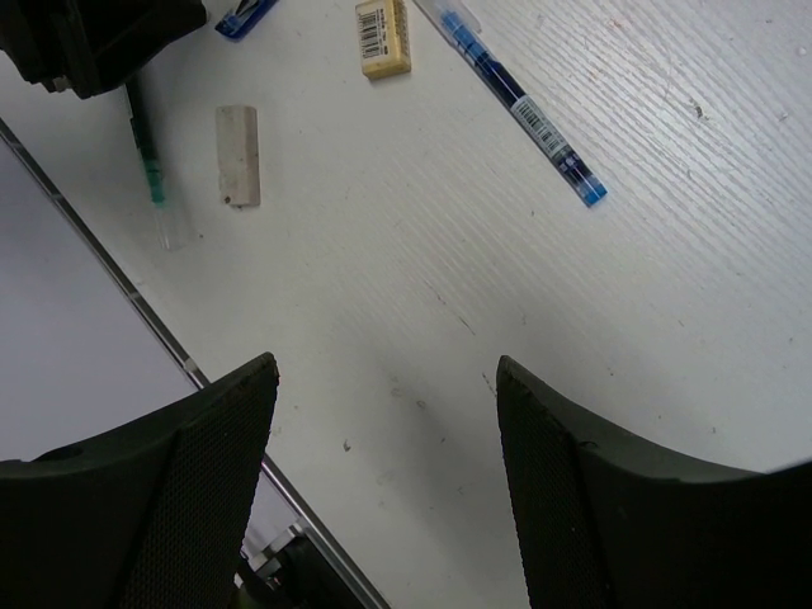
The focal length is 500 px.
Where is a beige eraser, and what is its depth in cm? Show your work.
Position in the image: (237, 140)
Opposite edges: (235, 105), (239, 205)
Size in pixels = √((239 − 235)² + (205 − 105)²) = 100 px
Actual size ≈ 5.5 cm
Distance = focal length × actual size ÷ size in pixels = 500 × 5.5 ÷ 100 = 27.5 cm
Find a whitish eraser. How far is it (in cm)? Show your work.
Position in the image: (393, 41)
Opposite edges: (360, 41), (408, 36)
Size in pixels = √((408 − 360)² + (41 − 36)²) = 48 px
Actual size ≈ 2.3 cm
Distance = focal length × actual size ÷ size in pixels = 500 × 2.3 ÷ 48 = 24.0 cm
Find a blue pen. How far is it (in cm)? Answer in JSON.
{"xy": [503, 85], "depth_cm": 22.4}
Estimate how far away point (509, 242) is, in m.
0.241
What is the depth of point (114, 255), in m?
0.337
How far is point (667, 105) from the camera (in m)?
0.209
